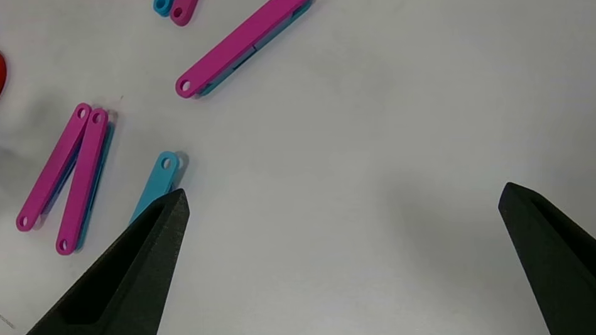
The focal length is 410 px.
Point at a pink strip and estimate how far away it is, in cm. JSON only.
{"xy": [62, 153], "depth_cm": 36.1}
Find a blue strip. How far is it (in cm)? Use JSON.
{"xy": [162, 5], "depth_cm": 35.3}
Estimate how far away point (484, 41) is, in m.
0.262
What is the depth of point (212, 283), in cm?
30.2
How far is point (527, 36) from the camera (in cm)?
25.3
